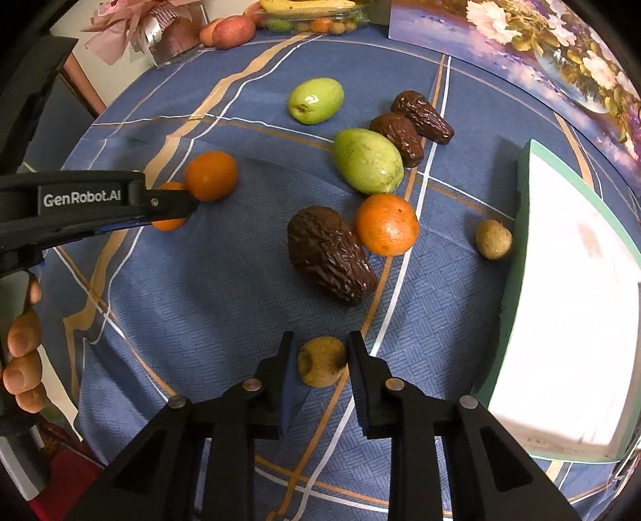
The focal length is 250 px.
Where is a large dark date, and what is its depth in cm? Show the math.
Position in the image: (330, 253)
Opposite edges: (294, 215), (364, 296)
Size in pixels = √((364 − 294)² + (296 − 215)²) = 107 px
Actual size ≈ 5.3 cm
Distance = focal length × actual size ÷ size in pixels = 250 × 5.3 ÷ 107 = 12.4 cm
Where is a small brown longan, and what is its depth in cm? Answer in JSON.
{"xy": [322, 361], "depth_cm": 10.8}
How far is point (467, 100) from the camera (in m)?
0.174
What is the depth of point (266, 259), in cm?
14.3
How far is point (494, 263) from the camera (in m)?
0.130
